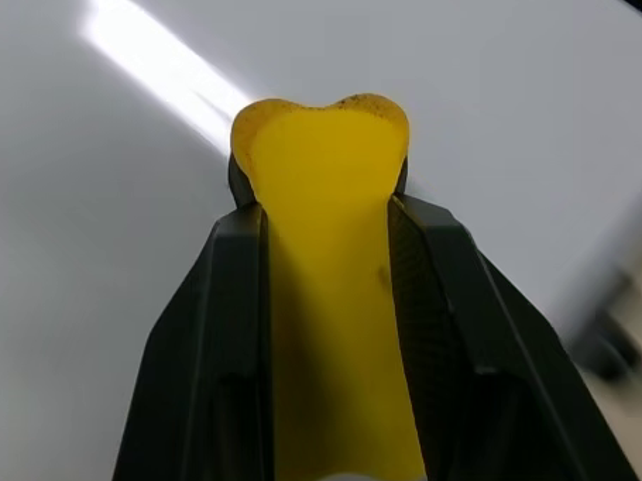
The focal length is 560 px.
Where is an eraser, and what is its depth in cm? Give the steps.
Location: (325, 256)
Opposite edges: (319, 108), (337, 473)
Size in pixels = sqrt((337 - 319)^2 + (473 - 108)^2) = 365 px
Real size: about 6.2 cm
Distance = focal length * real size / size in pixels = 560 * 6.2 / 365 = 9.5 cm
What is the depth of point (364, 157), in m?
0.101
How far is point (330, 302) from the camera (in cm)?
9.5
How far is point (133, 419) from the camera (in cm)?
6.0
